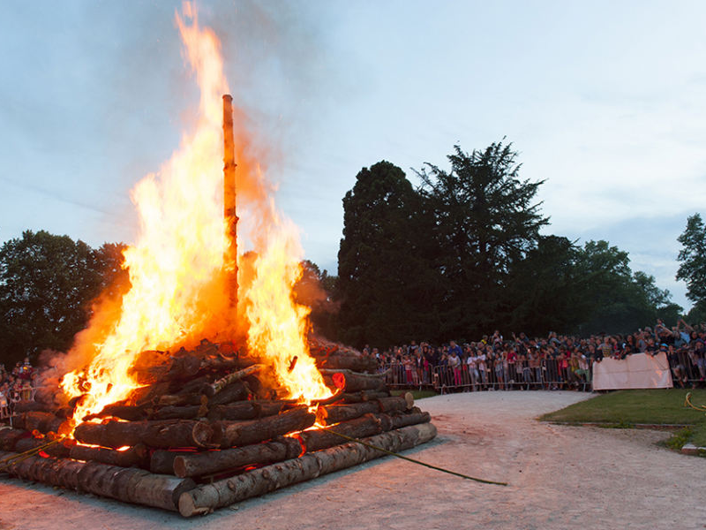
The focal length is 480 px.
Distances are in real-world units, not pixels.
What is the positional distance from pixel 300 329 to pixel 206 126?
16.1ft

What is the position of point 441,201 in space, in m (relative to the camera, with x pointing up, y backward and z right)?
(4.23, -31.87, 5.94)

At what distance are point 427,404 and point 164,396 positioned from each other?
11.4 metres

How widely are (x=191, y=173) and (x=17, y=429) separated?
594 centimetres

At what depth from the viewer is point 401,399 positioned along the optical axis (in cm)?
999

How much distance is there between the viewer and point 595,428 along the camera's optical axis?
395 inches

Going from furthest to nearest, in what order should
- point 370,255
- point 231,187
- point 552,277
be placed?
point 370,255 > point 552,277 > point 231,187

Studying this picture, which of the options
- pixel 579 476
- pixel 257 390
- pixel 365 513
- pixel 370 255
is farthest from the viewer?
pixel 370 255

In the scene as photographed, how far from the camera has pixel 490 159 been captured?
32.2 metres

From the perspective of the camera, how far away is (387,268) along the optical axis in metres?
32.5

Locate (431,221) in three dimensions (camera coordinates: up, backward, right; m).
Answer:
(2.90, -31.60, 5.18)

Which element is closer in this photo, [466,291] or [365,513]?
[365,513]

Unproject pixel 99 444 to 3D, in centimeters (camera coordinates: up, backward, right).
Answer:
(-262, -690, -370)

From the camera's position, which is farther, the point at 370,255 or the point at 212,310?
the point at 370,255

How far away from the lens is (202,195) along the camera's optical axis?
10.3m

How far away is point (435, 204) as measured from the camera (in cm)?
3157

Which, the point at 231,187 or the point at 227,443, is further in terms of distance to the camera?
the point at 231,187

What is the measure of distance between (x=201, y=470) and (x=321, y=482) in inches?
75.3

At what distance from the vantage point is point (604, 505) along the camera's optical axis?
5304mm

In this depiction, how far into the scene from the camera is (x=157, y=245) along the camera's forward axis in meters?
9.98

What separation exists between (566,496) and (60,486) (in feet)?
23.0

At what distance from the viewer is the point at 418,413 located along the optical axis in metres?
10.2

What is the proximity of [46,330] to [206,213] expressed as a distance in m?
33.2
